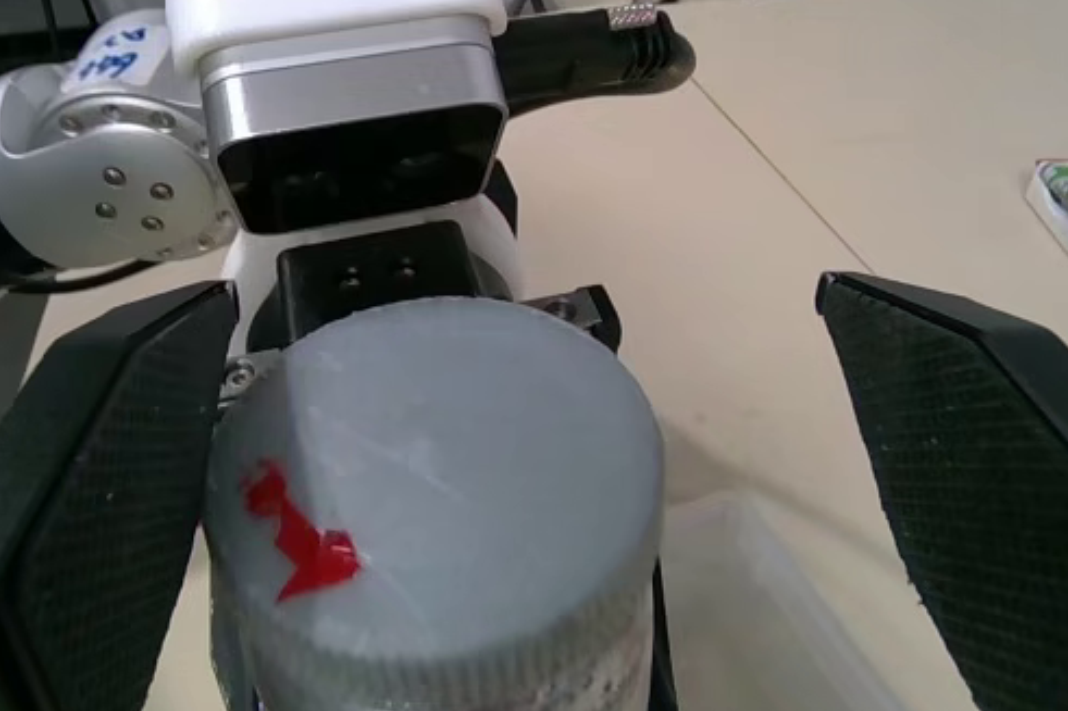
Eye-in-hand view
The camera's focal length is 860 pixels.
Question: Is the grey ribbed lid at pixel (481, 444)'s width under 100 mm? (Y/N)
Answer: Y.

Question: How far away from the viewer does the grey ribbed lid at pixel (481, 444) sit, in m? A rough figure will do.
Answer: Approximately 0.08 m.

